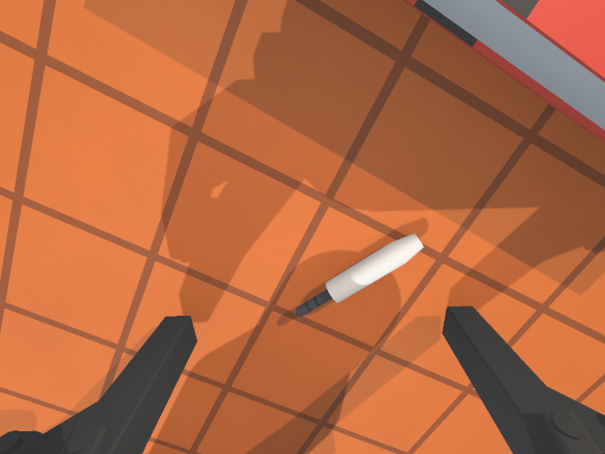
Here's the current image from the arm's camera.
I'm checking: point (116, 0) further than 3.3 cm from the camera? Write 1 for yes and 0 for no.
1
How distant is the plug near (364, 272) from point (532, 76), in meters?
About 0.068 m
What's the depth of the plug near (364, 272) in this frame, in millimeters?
About 86 mm
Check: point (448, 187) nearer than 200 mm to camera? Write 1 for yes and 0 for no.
1
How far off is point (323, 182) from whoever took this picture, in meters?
About 0.085 m
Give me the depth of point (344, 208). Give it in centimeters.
About 8.7 cm
